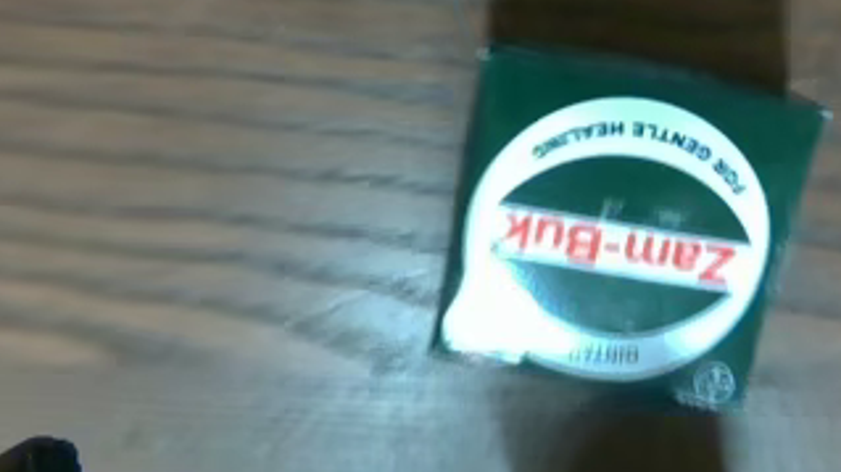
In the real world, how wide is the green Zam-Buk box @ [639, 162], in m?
I'd estimate 0.060 meters.
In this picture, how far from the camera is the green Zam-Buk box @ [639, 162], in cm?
Its depth is about 15.5 centimeters.
